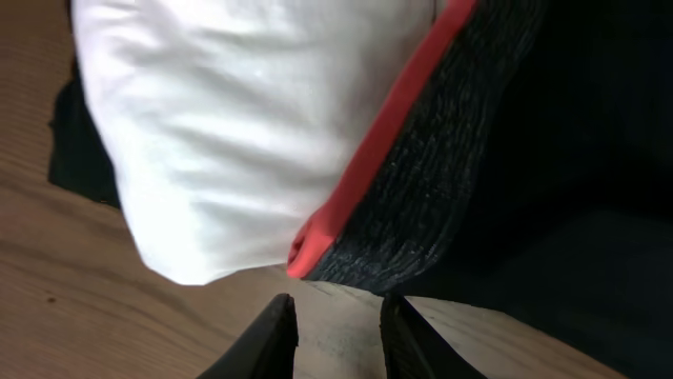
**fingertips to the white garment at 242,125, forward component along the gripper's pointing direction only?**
70 millimetres

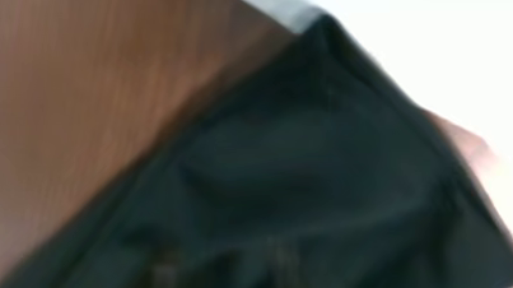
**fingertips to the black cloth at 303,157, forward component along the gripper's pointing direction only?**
79 millimetres

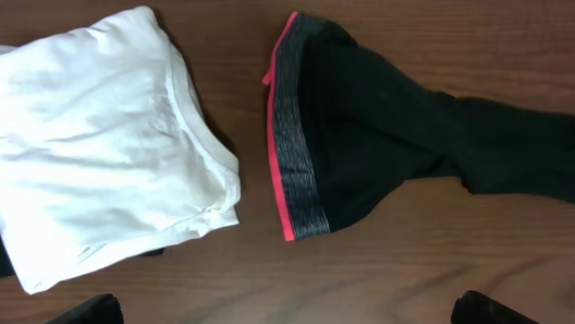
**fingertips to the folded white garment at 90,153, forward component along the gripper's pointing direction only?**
211 millimetres

